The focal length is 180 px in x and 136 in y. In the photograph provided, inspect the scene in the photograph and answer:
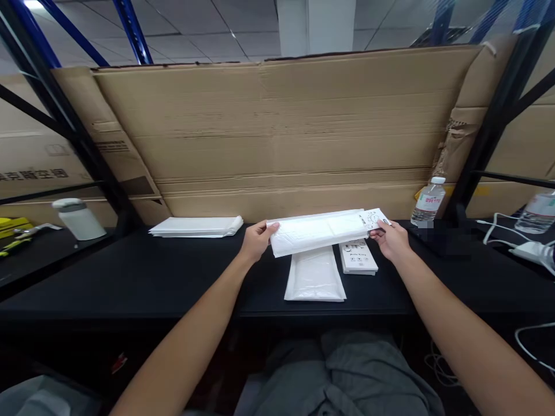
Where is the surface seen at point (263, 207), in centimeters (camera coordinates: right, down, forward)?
(-4.8, -0.2, 64.9)

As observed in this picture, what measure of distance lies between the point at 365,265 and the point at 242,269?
25.0cm

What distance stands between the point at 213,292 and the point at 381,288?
319 millimetres

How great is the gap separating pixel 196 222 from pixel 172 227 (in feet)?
0.254

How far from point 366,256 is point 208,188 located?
55.9 cm

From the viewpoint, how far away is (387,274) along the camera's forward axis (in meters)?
0.357

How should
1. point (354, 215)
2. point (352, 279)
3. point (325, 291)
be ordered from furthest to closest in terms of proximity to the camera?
point (354, 215), point (352, 279), point (325, 291)

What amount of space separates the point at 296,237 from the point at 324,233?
6.4 centimetres

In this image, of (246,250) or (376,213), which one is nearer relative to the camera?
(246,250)

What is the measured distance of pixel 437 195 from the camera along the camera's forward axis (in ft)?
1.554

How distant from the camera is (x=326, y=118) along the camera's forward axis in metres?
0.482

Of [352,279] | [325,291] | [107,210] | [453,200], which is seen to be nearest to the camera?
[325,291]

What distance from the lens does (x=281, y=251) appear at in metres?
0.379

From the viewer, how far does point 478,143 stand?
1.395ft

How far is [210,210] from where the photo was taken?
2.234 ft

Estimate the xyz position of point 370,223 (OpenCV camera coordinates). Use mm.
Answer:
(230, 50, 413)

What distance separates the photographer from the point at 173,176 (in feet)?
2.078

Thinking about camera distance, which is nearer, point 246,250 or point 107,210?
point 246,250

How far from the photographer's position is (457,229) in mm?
518

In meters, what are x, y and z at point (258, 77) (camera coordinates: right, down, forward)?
(-0.047, -0.441, 0.455)

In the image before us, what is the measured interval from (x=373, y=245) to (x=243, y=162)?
0.498 metres

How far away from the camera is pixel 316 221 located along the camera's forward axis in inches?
16.06
